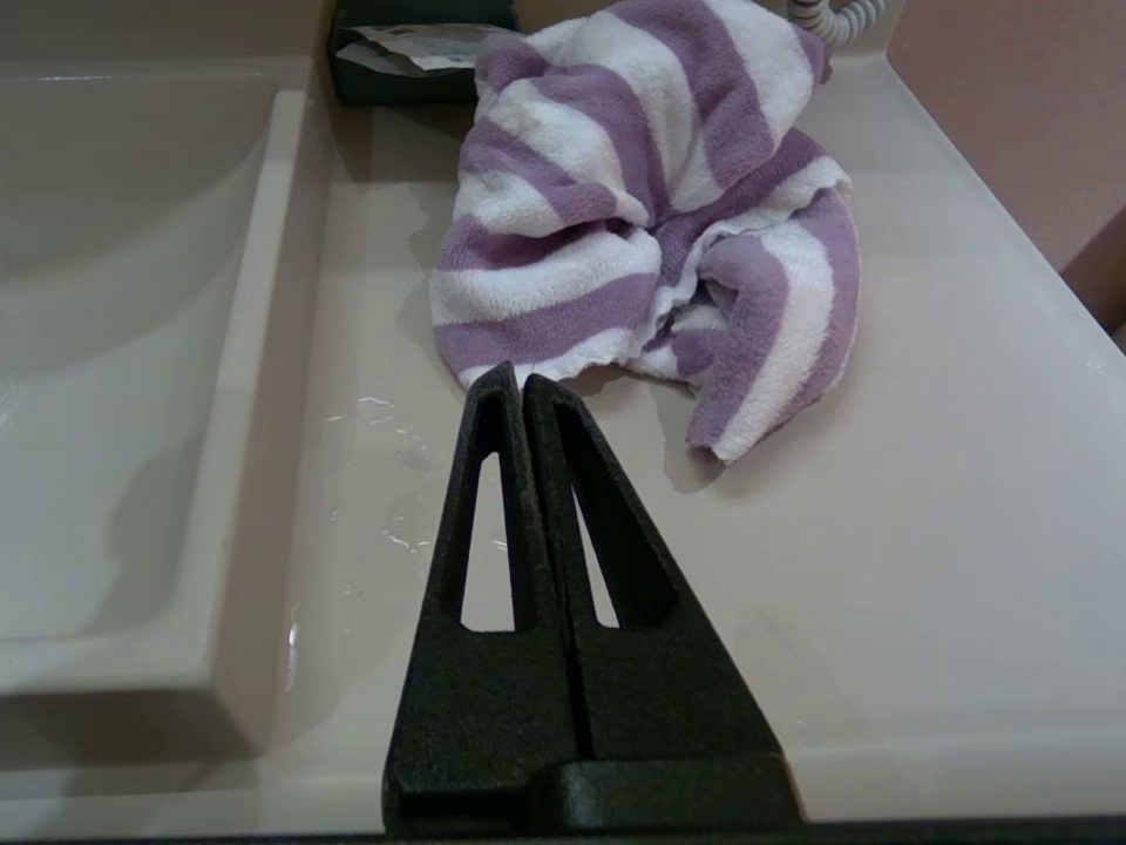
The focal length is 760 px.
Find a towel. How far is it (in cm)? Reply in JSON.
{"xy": [653, 250], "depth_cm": 31.1}
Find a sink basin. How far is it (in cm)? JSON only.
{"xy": [28, 242], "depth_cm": 41.6}
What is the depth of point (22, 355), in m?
0.40
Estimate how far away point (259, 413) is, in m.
0.26
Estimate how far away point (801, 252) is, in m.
0.29
